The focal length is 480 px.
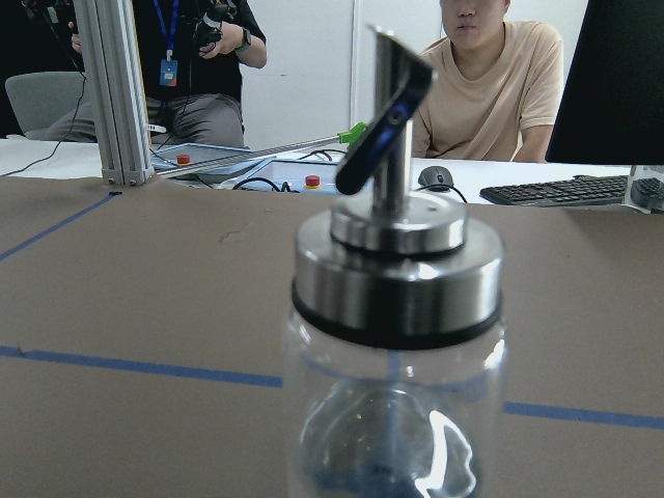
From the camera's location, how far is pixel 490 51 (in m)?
1.300

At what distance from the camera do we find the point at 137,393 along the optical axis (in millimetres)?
305

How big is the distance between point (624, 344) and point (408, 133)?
33.9 centimetres

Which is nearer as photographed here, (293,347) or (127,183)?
(293,347)

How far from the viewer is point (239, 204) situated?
0.640 metres

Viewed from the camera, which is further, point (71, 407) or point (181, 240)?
point (181, 240)

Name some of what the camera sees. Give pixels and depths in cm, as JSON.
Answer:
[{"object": "white desk", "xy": [540, 175], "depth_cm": 116.8}]

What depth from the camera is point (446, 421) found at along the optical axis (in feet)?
0.371

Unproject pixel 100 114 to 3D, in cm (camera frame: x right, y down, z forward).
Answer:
(-31.8, -18.1, 65.4)

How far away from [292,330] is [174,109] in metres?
1.678

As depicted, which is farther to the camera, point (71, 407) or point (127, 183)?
point (127, 183)

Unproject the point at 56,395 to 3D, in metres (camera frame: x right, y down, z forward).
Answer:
(-0.175, 0.094, 0.302)

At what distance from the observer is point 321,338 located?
0.108 m

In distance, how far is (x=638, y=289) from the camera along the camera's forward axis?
1.448 feet

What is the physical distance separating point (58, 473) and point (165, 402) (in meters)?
0.067

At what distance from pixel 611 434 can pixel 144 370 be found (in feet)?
0.968

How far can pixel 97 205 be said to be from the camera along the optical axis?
2.056 ft

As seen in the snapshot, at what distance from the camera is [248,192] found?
2.275 ft
